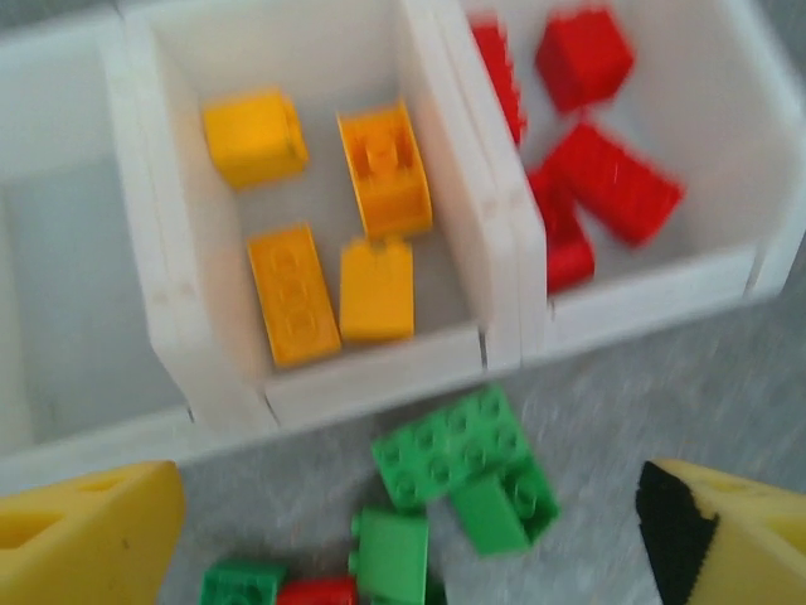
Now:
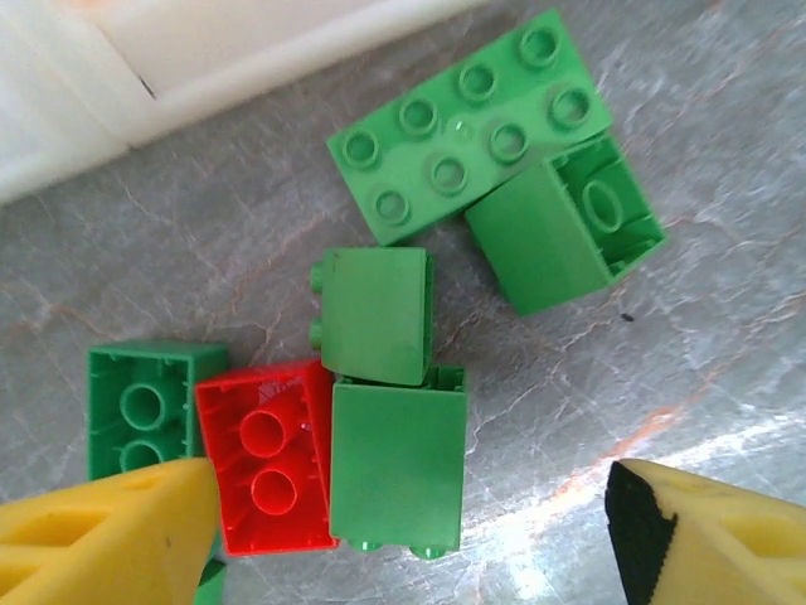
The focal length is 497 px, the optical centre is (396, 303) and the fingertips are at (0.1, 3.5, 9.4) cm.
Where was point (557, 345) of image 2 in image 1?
[502, 572]
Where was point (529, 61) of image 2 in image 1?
[486, 415]
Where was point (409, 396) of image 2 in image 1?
out of view
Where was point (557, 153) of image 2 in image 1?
[500, 470]
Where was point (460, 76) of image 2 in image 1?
[448, 417]
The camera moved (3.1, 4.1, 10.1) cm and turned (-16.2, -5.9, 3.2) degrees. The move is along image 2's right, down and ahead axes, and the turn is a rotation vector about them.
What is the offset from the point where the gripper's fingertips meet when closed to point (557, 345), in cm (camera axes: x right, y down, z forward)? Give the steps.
Match in image 1: (502, 572)
Lens distortion: too large to triangulate
Depth ≈ 14.0 cm
Right of the camera = (x - centre x) * depth / focal length = (557 - 396) * 14.0 / 497 = 4.5 cm
Down from the camera = (y - centre y) * depth / focal length = (345 - 303) * 14.0 / 497 = 1.2 cm
Offset = (right, down, depth) - fingertips = (4.5, 1.2, 14.0) - (0.1, 3.5, 9.4) = (4.4, -2.3, 4.6) cm
Between the fingers? no
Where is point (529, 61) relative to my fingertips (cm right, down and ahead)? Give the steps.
Match in image 1: (486, 415)
Lens distortion: small
With the camera's turn undone = (486, 415) rotated by (16.2, 5.9, -3.2) degrees = (540, 267)
Shift in y = 267 - 61 = 206 px
Pixels from centre = 267 - 303 = -36 px
Depth = (focal length * move down - pixels from centre * move ahead) / shift = (497 * 4.1 - (-36) * 10.1) / 206 = (2037.7 - (-363.6)) / 206 = 2401.3 / 206 = 11.7 cm
Right of the camera = (x - centre x) * depth / focal length = (529 - 396) * 11.7 / 497 = 3.1 cm
Down from the camera = (y - centre y) * depth / focal length = (61 - 303) * 11.7 / 497 = -5.7 cm
Offset = (right, down, depth) - fingertips = (3.1, -5.7, 11.7) - (0.1, 3.5, 9.4) = (3.0, -9.2, 2.3) cm
Between the fingers? no
